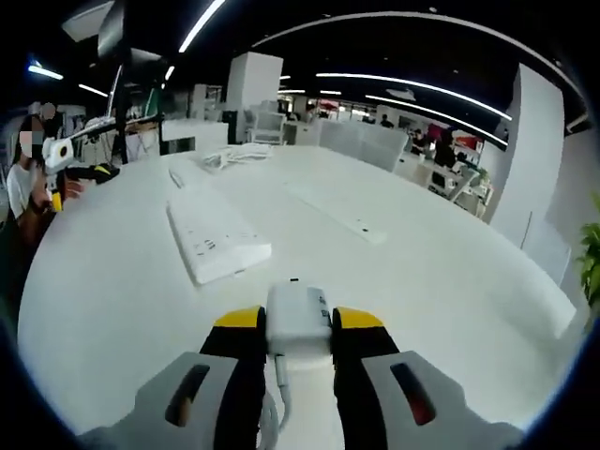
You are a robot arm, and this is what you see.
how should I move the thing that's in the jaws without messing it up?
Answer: Keep a gentle, firm grip on the block's sides and leave slack in its cable so it doesn't get tugged.
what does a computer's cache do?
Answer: It keeps recently or often used data somewhere fast so it can be fetched again quickly.
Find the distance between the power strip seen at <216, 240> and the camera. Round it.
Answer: Approximately 0.20 m.
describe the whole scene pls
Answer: It's a fisheye view from a gripper with yellow-tipped black fingers holding a white, corded block above a white table. A white power strip, a flatter white strip and a bundle of pale cable sit on the table. Behind it is an open office with desks, chairs, people and long ceiling lights, and someone at the left is holding a similar gripper.
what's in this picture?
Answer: A gripper holds a small white block with a cable over a white table in an open office, with white strip-shaped items lying on the table.
